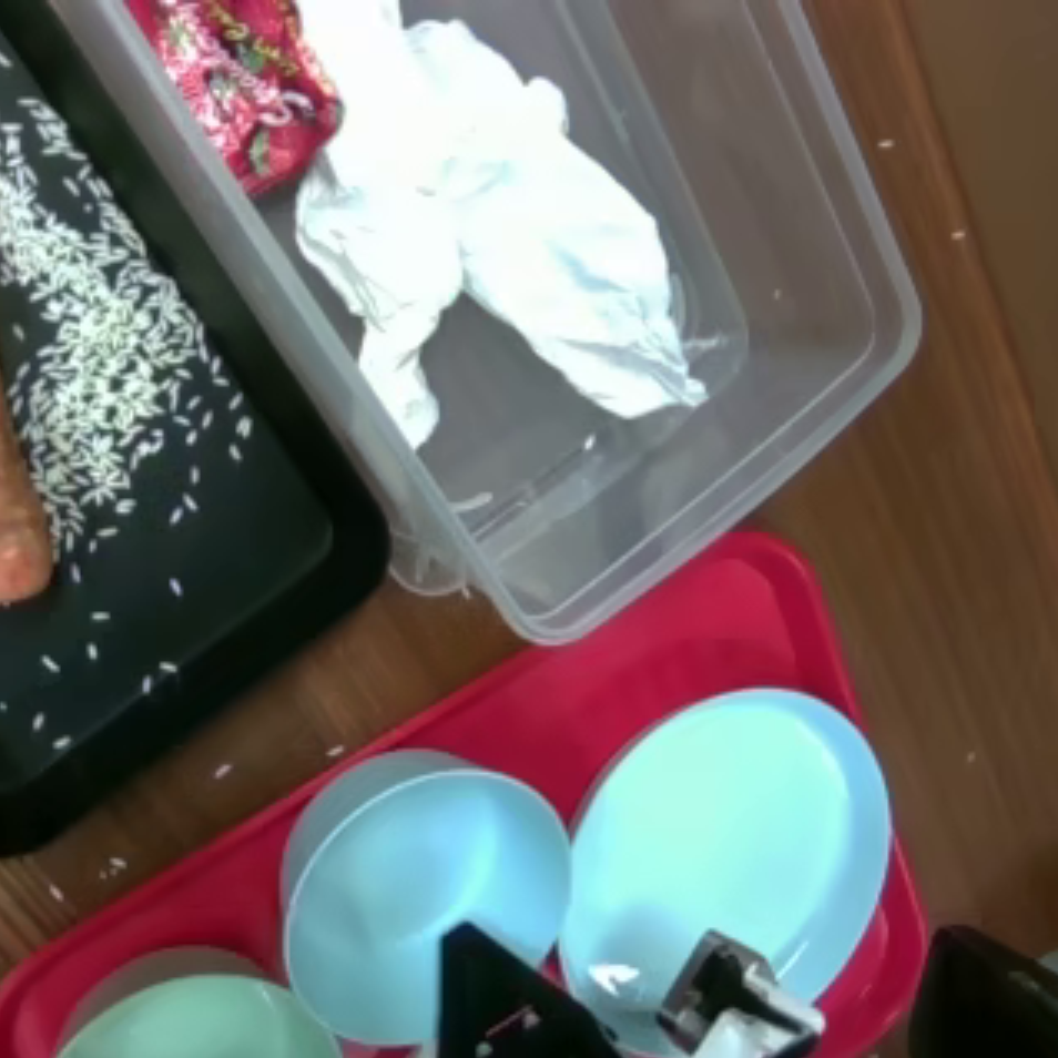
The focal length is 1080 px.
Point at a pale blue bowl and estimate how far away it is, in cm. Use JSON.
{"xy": [430, 850], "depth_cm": 45.8}
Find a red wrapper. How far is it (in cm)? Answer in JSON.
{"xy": [267, 68], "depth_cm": 35.0}
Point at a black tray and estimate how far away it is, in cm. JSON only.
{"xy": [281, 560], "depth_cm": 41.5}
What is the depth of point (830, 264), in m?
0.377
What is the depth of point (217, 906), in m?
0.435
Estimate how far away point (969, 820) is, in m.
0.576
